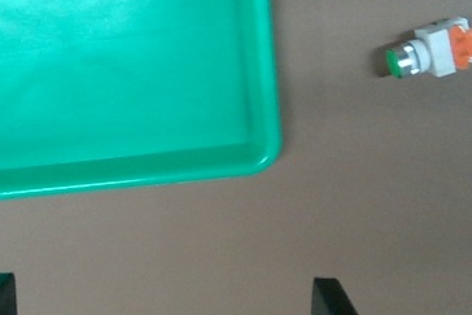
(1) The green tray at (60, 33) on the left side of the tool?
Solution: yes
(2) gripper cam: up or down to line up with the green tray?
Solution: Go up.
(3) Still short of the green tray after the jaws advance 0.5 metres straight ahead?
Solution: no
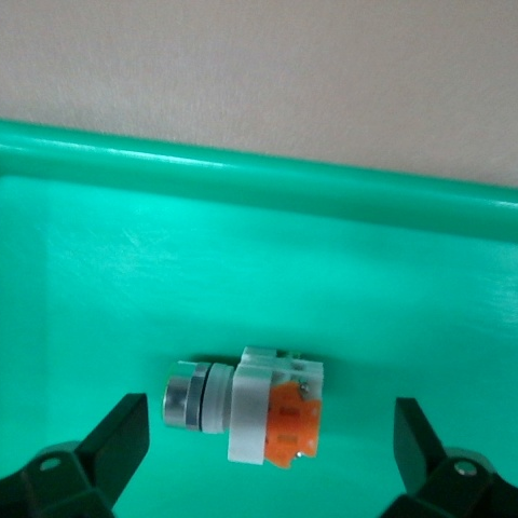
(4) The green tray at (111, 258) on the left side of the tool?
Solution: yes
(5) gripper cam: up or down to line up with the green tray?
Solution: Go up.
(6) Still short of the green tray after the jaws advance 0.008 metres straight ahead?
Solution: yes
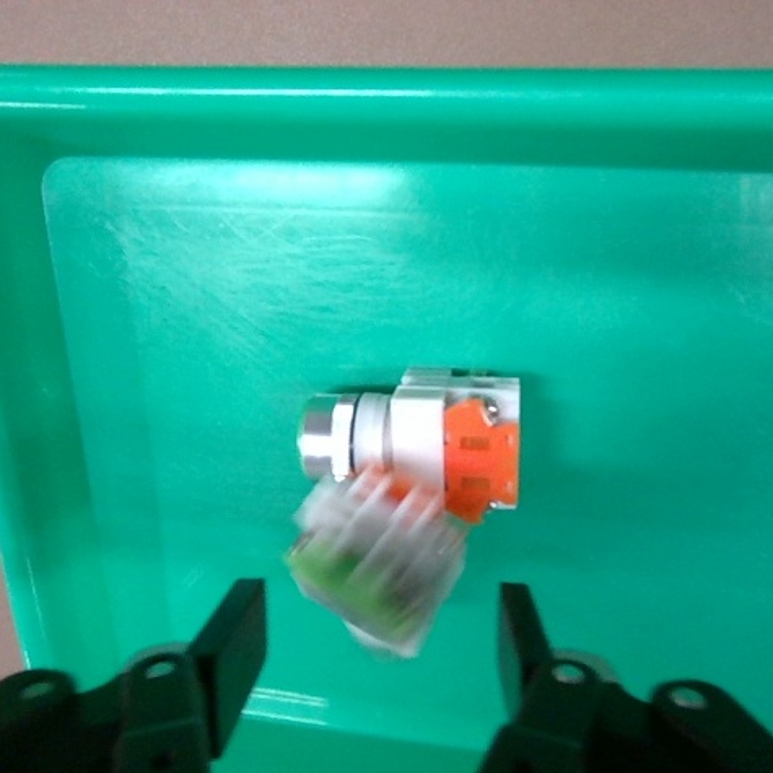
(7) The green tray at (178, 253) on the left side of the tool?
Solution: yes
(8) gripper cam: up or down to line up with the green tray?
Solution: Go up.
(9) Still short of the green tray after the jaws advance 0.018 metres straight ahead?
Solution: yes
